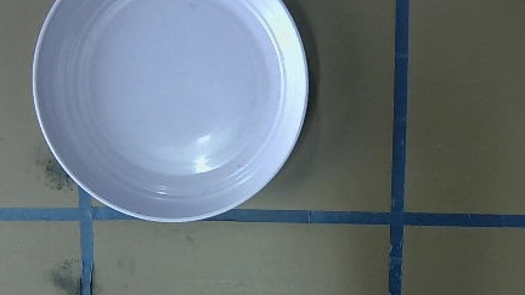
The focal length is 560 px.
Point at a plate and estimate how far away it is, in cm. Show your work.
Position in the image: (170, 79)
Edge pixels: (33, 81), (308, 81)
Size in the image = 308 − 33 = 275 px
Actual size ≈ 19.7 cm
Depth = focal length × actual size / size in the image = 560 × 19.7 / 275 = 40.1 cm
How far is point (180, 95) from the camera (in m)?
0.424
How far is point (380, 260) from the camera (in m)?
0.429
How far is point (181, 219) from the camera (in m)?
0.408
